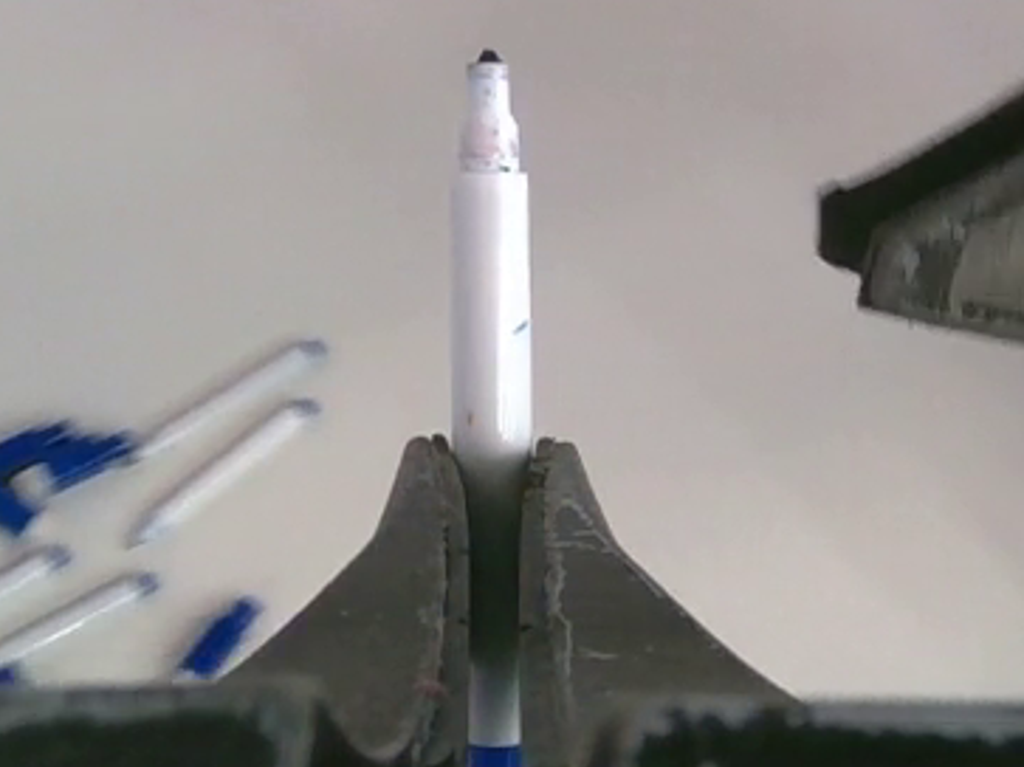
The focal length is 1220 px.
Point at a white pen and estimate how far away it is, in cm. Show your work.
Position in the image: (241, 458)
Opposite edges: (130, 540), (315, 401)
Size in pixels = √((315 - 130)² + (540 - 401)²) = 231 px
Actual size ≈ 8.6 cm
Depth = focal length × actual size / size in pixels = 1220 × 8.6 / 231 = 45.4 cm
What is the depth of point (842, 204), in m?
0.23
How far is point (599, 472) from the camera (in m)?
0.50
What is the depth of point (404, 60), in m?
0.58
